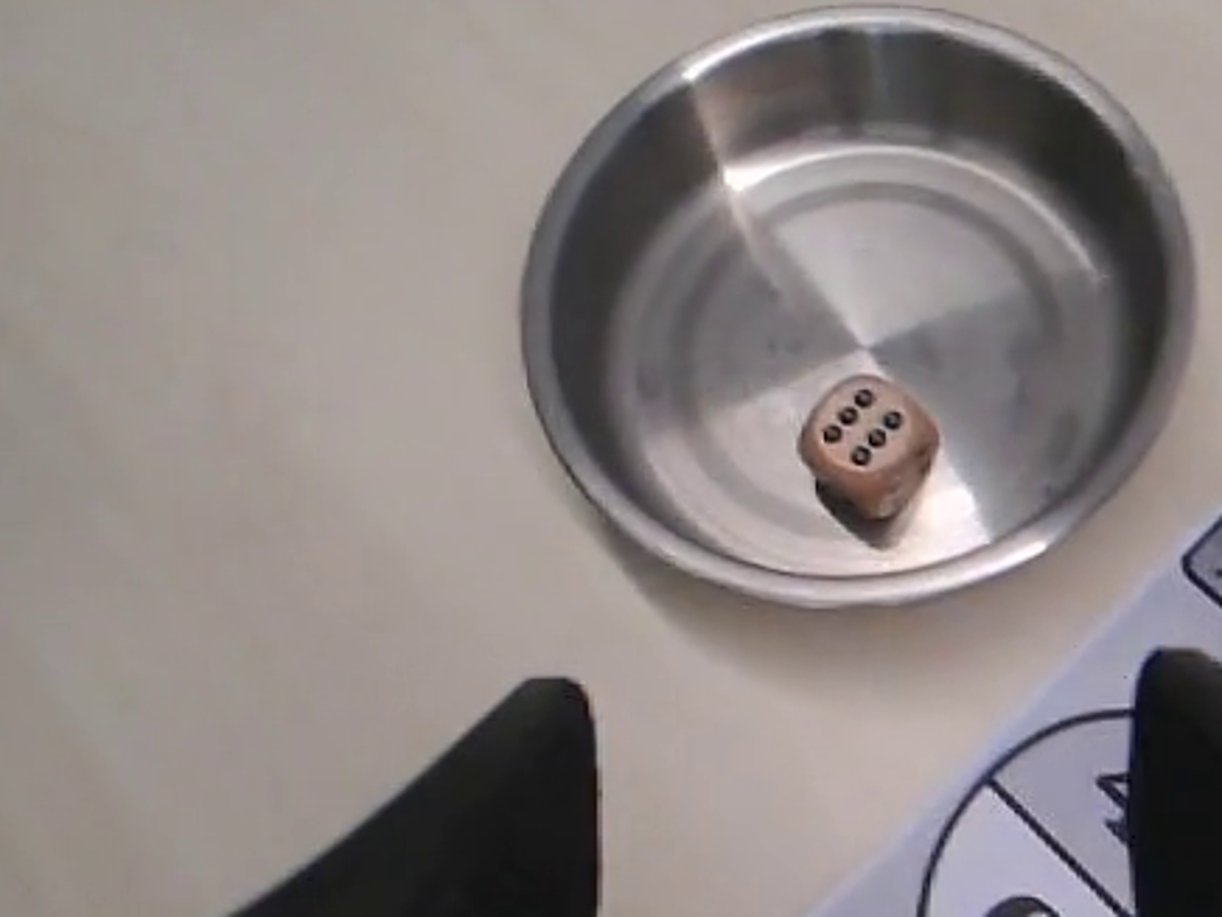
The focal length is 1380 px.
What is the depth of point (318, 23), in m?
0.484
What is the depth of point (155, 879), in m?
0.371
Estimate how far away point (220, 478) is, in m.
0.417
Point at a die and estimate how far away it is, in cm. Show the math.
Position in the image: (870, 441)
Edge pixels: (824, 398), (915, 489)
Span in pixels = √((915 - 824)² + (489 - 398)²) = 129 px
True span ≈ 3.5 cm
Depth = focal length · true span / span in pixels = 1380 · 3.5 / 129 = 37.4 cm
